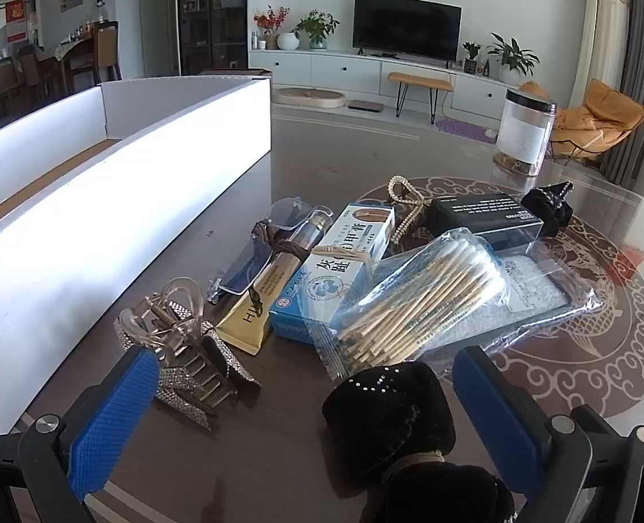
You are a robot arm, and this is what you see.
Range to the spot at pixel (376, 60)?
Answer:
Around 247.4 centimeters
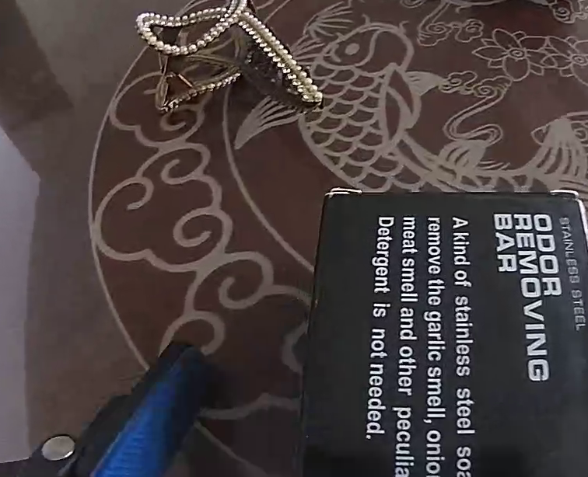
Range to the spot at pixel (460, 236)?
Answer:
Around 9.1 centimeters
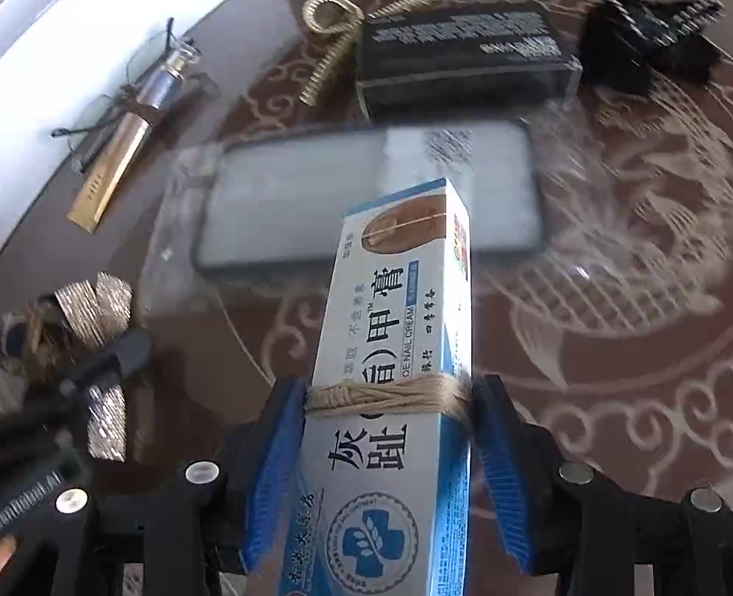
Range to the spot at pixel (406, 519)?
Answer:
Around 8.3 centimeters
